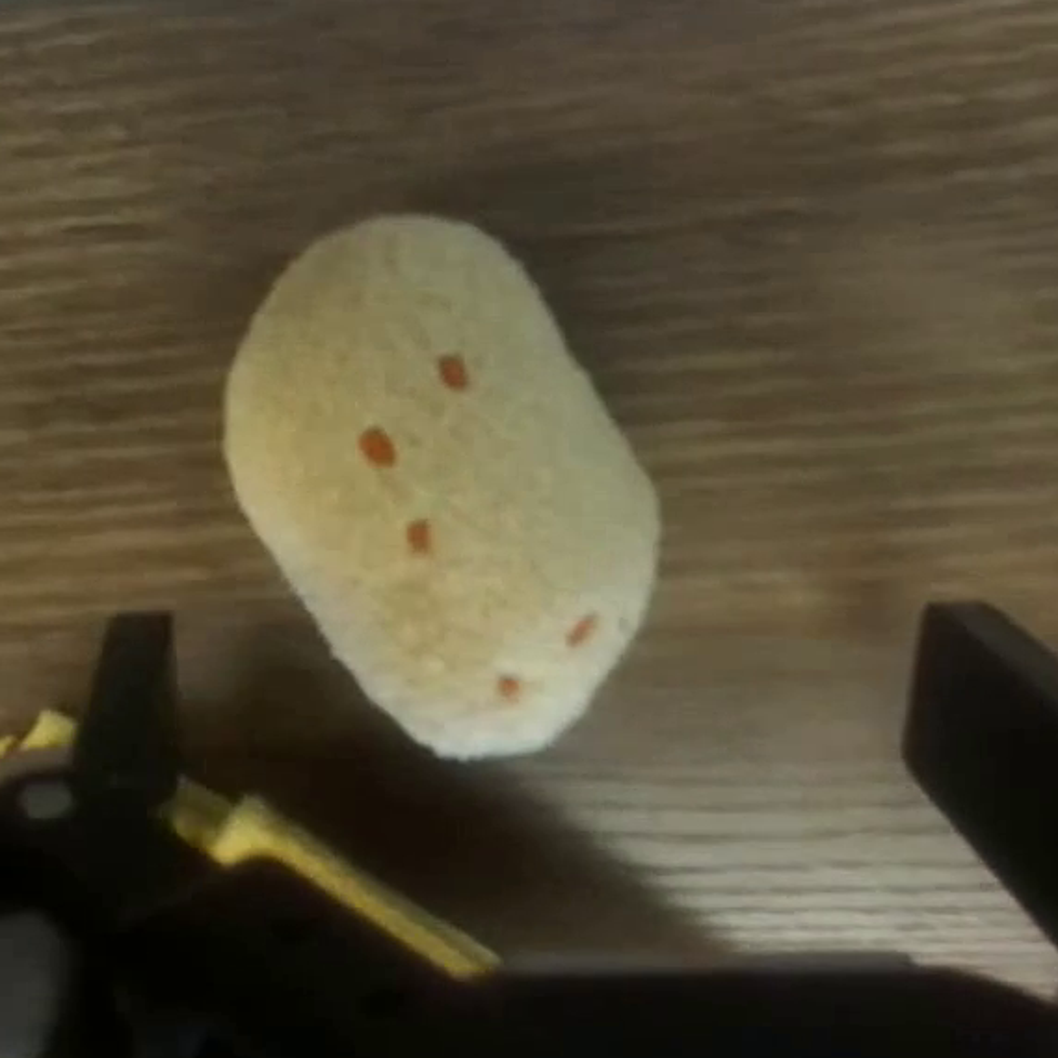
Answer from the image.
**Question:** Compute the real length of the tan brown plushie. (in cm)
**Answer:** 5.9

